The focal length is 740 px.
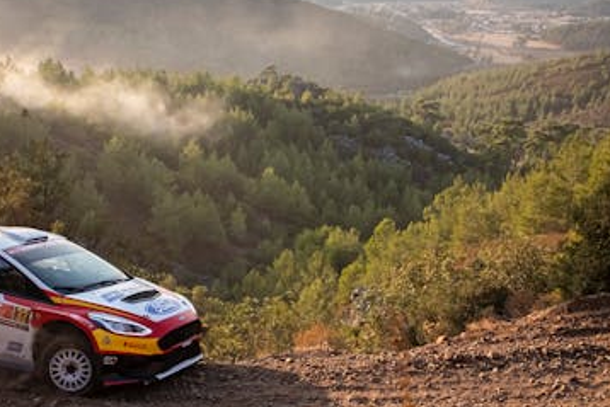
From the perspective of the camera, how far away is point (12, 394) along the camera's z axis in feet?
26.3

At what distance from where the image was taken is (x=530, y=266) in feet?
41.8

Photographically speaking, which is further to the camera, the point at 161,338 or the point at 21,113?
the point at 21,113

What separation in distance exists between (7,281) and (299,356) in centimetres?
417

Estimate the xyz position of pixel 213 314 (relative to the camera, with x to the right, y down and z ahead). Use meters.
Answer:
(-2.82, 3.39, 22.52)

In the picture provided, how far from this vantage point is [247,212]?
68962 millimetres

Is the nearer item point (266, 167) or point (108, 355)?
point (108, 355)

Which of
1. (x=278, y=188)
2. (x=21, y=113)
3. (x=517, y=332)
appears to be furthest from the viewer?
(x=278, y=188)

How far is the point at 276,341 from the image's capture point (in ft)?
53.5

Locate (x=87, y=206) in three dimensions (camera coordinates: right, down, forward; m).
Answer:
(-13.70, 0.22, 45.57)

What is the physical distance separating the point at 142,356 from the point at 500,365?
4.19 m

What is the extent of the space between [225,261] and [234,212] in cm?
625

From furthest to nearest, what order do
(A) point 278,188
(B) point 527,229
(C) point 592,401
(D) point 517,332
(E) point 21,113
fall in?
(A) point 278,188, (E) point 21,113, (B) point 527,229, (D) point 517,332, (C) point 592,401

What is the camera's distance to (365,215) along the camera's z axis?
242ft

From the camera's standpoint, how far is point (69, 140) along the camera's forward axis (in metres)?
64.6

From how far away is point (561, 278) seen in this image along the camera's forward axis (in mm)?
11749

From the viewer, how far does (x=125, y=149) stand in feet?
205

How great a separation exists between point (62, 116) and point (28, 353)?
6362 centimetres

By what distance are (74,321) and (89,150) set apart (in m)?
59.2

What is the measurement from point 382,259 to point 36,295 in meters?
32.9

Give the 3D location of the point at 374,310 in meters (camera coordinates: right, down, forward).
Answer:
(1.33, 2.15, 15.11)

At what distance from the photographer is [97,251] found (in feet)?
75.0

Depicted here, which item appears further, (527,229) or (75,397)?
(527,229)
